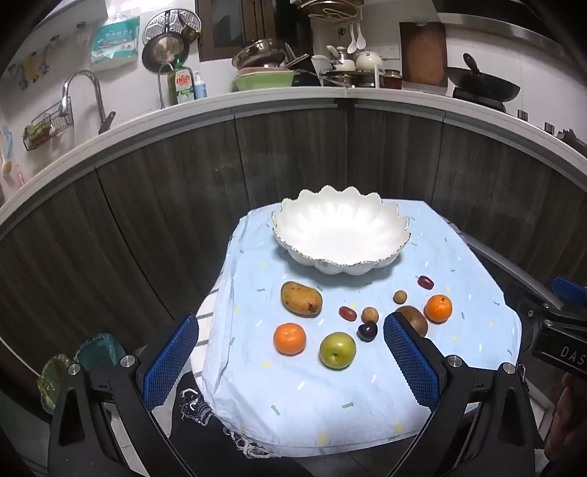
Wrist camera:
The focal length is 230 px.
Provide the 3D position vector of the green apple in the camera's frame, axes x right, y down, z forward, in cm.
(5.6, 12.0, 25.0)
